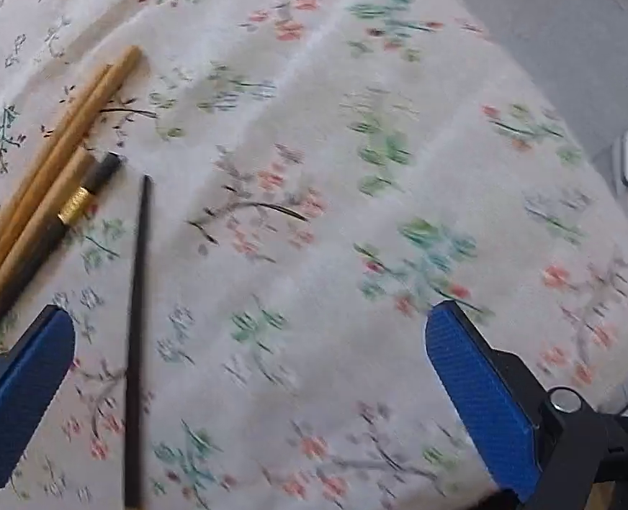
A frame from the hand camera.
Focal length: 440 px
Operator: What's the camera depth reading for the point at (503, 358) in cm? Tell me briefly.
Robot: Somewhere near 9.2 centimetres.
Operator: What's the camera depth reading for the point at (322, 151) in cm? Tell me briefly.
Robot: Somewhere near 18.2 centimetres.
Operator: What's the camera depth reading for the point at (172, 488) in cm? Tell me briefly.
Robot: Somewhere near 17.7 centimetres.
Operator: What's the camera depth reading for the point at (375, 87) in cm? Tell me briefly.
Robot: Somewhere near 18.1 centimetres.
